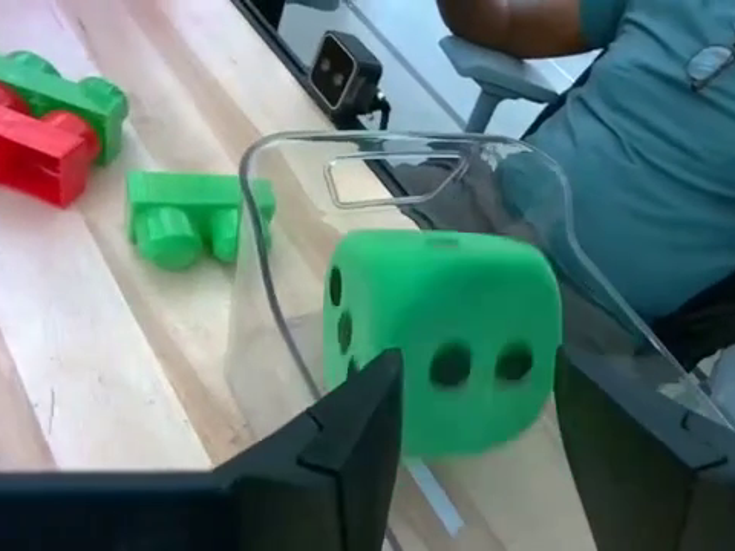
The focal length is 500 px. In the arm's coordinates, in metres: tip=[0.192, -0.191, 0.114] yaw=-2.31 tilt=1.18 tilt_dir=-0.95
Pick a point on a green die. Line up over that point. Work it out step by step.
Green die: pixel (449, 345)
Where the gripper would land: (317, 537)
Gap right in the picture ≈ 0.003 m
Gap up in the picture ≈ 0.023 m
Picture right, in the arm's axes = (cos(yaw), sin(yaw)) = (cos(-2.31), sin(-2.31)) = (-0.674, -0.739)
Picture up, in the arm's axes = (-sin(yaw), cos(yaw)) = (0.739, -0.674)
Move = gap right × picture right + gap up × picture up = 0.003 × (-0.674, -0.739) + 0.023 × (0.739, -0.674) = (0.015, -0.018) m
Goal = tip + move = (0.192, -0.191) + (0.015, -0.018) = (0.207, -0.209) m
Length of the move = √(0.015² + (-0.018)²) = 0.023 m
Already lined up (within 0.02 m)? 0.023 ≥ 0.02, so no
